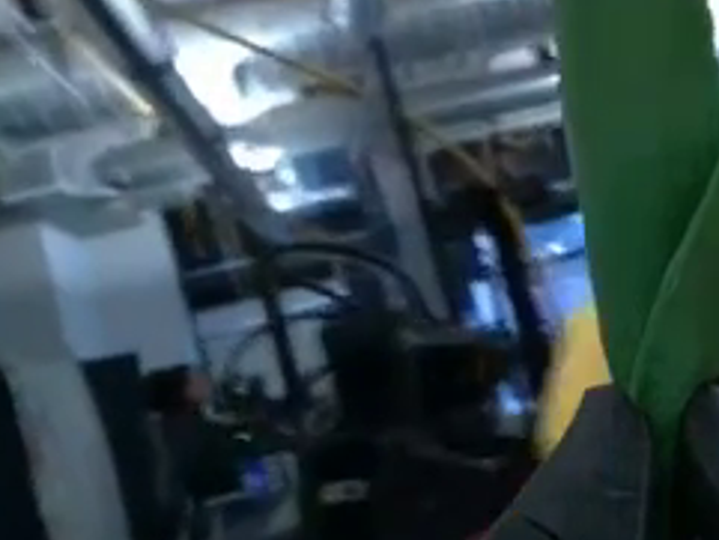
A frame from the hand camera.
The surface at (x=1, y=153) has a depth from the camera of 5.3 meters.
Looking through the camera, the surface at (x=93, y=231) is about 5.4 meters away.
The distance separating the surface at (x=296, y=165) and the surface at (x=550, y=526) is roughly 5.0 meters.
The distance separating the surface at (x=76, y=329) and the surface at (x=711, y=138) is roughly 5.4 meters.
The surface at (x=711, y=138) has a depth from the camera of 0.1 meters.
Of the surface at (x=550, y=526) and the surface at (x=4, y=454), the one with the larger depth is the surface at (x=4, y=454).
The Euclidean distance from the surface at (x=93, y=231) to the surface at (x=1, y=153) measures 0.6 meters.
The surface at (x=296, y=165) lies at roughly 5.0 meters from the camera.
